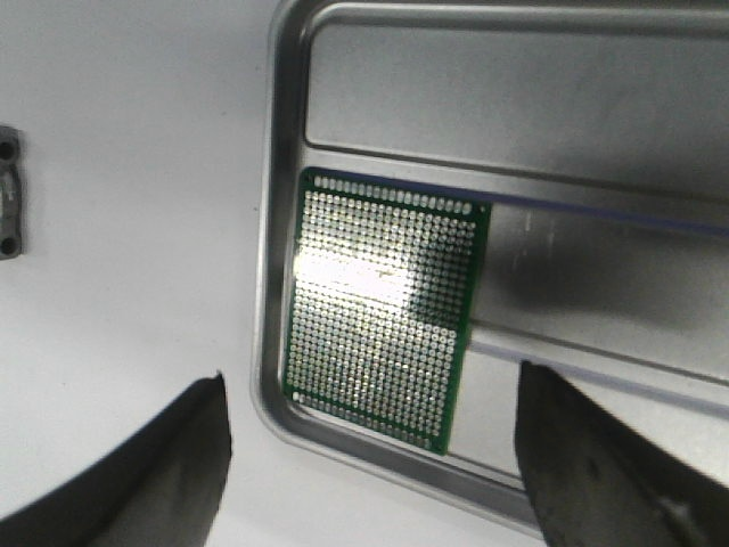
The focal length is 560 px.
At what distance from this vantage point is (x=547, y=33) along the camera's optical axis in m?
0.142

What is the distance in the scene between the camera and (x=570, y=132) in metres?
0.144

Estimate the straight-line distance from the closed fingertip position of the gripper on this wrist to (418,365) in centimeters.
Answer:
5.9

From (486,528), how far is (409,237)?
9.5 centimetres

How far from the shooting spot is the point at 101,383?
0.799 feet

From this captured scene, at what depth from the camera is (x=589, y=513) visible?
0.275 ft

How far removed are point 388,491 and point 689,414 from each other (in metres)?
0.096

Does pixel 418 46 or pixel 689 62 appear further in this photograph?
pixel 418 46

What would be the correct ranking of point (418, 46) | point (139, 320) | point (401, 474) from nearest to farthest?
point (418, 46) < point (401, 474) < point (139, 320)

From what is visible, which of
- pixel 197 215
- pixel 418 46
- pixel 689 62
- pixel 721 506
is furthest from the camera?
pixel 197 215

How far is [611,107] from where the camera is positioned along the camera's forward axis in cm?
13.9

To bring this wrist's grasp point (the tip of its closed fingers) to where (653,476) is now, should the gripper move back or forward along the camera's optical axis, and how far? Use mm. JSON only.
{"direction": "back", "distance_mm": 42}

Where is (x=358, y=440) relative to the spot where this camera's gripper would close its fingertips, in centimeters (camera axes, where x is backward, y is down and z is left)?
(-7.2, 2.8, 0.4)

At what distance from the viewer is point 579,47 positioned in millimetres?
140

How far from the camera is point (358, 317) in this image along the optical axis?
179 millimetres

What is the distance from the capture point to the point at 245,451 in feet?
0.707

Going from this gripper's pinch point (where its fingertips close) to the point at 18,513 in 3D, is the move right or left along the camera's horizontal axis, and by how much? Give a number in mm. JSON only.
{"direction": "left", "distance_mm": 46}

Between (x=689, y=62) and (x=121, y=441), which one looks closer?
(x=689, y=62)

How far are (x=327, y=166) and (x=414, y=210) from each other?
31 mm

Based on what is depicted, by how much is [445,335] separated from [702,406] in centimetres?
6.7

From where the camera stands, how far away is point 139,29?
0.658 ft

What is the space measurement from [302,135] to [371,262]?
0.150 ft

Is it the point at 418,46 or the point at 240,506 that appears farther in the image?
the point at 240,506

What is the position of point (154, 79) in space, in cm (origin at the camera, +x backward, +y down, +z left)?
(-20.2, -6.5, 7.4)

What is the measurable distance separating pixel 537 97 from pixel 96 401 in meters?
0.217

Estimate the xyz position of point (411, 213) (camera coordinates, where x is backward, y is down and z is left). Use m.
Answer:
(-0.166, -0.014, -0.015)

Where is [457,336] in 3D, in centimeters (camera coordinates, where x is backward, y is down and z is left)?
(-16.6, 2.3, -2.9)
